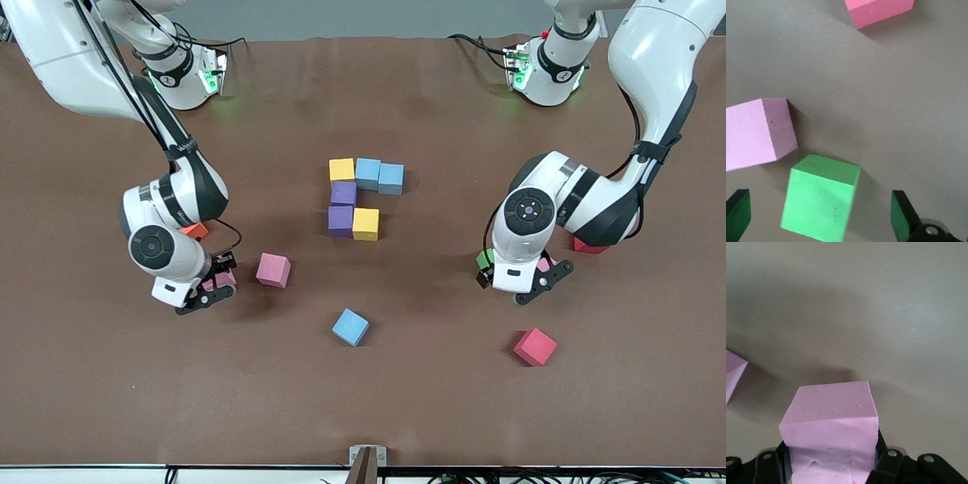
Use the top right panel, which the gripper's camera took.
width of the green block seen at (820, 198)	0.06 meters
